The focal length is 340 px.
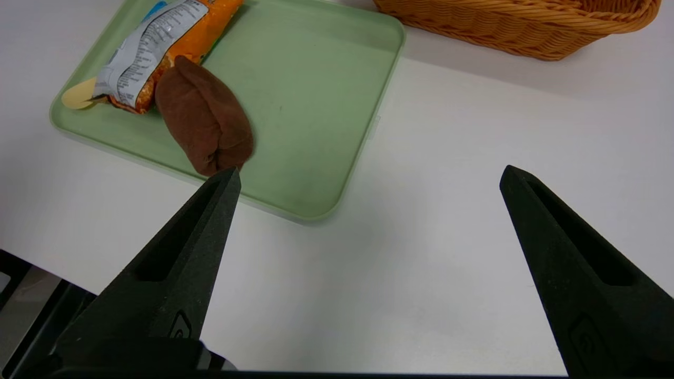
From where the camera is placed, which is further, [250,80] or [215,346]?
[250,80]

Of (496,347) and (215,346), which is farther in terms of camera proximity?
(215,346)

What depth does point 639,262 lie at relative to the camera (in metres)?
0.304

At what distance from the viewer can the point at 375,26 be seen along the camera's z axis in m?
0.412

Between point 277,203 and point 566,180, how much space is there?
289mm

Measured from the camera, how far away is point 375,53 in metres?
0.401

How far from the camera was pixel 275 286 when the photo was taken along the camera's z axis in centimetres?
32.8

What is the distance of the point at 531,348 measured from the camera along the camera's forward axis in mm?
290

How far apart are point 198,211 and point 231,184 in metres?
0.018

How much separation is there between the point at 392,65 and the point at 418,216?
18.1cm

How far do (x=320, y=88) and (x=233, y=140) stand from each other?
12.8 cm

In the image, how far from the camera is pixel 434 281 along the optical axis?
1.036ft

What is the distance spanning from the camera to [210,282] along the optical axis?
95 millimetres

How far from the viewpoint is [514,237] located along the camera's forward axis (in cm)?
32.1

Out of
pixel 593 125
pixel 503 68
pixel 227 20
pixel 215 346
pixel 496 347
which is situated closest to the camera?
pixel 496 347

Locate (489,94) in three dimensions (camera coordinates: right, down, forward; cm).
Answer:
(16.4, -10.7, 37.2)

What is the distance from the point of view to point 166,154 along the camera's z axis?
15.10 inches

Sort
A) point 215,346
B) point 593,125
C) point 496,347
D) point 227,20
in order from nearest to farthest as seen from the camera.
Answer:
point 496,347 < point 215,346 < point 593,125 < point 227,20

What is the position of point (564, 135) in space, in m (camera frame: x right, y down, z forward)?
(0.231, -0.058, 0.348)

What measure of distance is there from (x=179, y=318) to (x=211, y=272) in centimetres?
2.1

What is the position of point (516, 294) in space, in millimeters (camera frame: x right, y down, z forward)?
(159, 92, 305)

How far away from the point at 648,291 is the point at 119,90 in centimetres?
42.4

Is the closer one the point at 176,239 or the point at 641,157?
the point at 176,239
